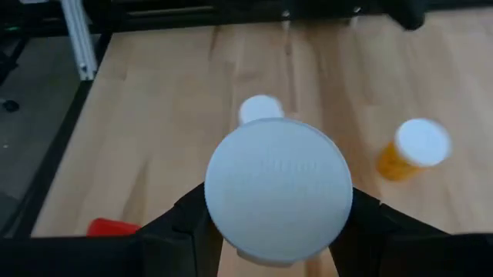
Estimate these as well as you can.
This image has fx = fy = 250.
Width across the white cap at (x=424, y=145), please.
4.9 cm.
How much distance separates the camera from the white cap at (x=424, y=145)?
22.6 cm.
